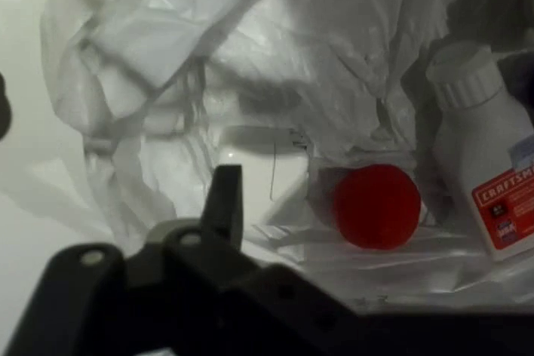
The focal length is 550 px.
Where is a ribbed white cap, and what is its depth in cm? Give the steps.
Pixel: (464, 78)
Edge pixels: (434, 87), (495, 61)
Apparent size = sqrt((495 - 434)^2 + (87 - 61)^2) = 66 px
Physical size: about 3.1 cm
Distance from the camera = focal length * physical size / apparent size = 550 * 3.1 / 66 = 25.8 cm
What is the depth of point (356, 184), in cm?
28.2
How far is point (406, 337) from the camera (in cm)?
8.3
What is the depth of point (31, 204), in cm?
30.8
